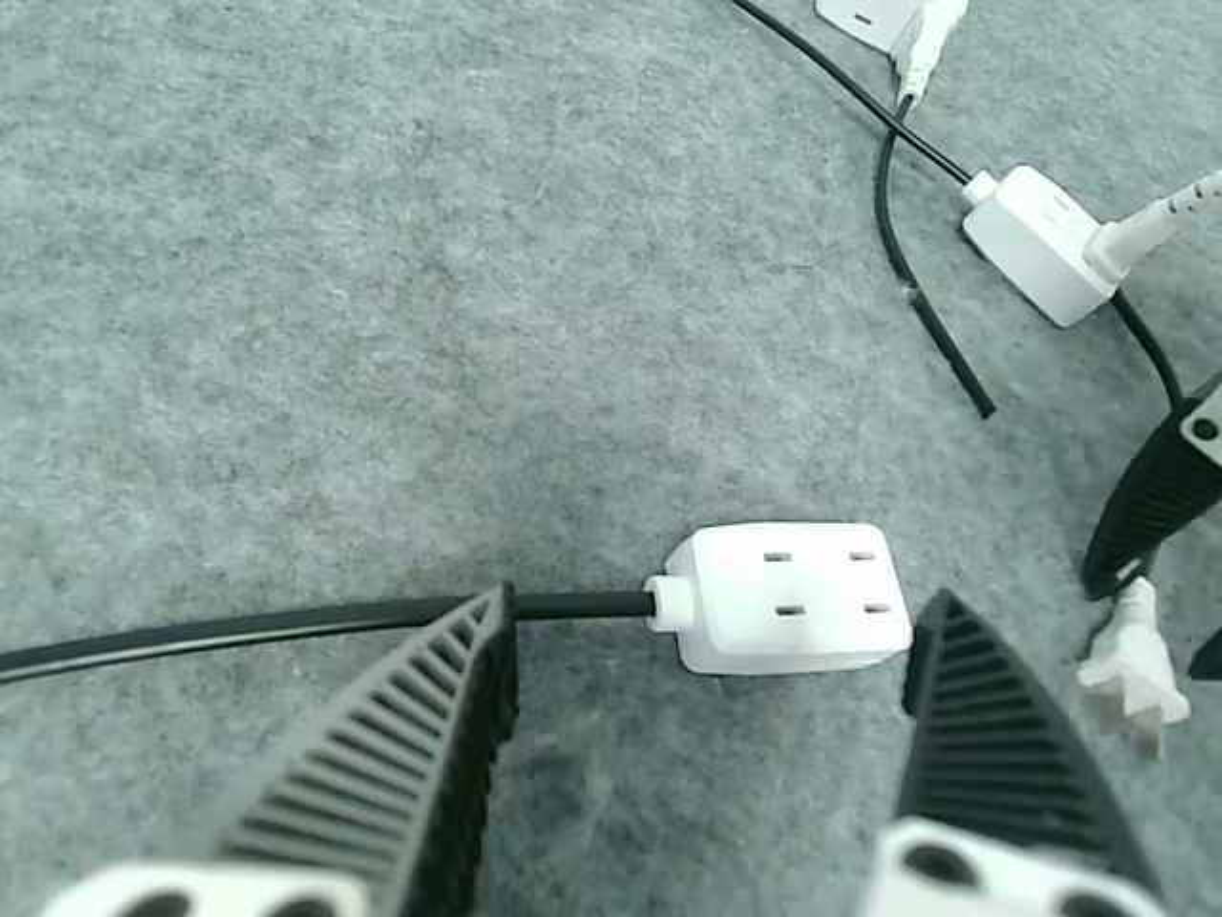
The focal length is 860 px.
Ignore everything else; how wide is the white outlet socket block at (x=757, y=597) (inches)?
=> Approx. 1.2 inches
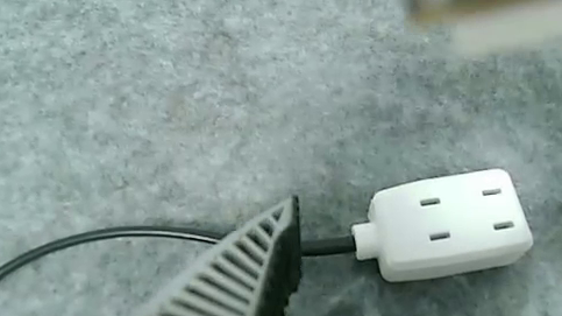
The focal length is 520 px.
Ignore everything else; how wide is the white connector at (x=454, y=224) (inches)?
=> Approx. 1.2 inches
